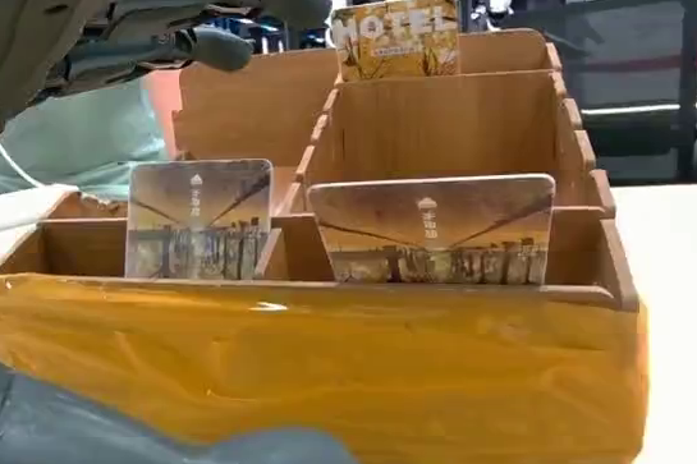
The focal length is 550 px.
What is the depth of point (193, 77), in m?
0.308
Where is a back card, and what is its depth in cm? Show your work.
Pixel: (394, 37)
Opposite edges: (338, 45), (460, 33)
Span in the image = √((460 - 338)² + (45 - 33)²) = 123 px
Actual span ≈ 5.7 cm
Depth = focal length × actual span / span in the image = 550 × 5.7 / 123 = 25.5 cm
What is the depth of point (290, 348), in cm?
16.5
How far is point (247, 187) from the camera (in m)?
0.194
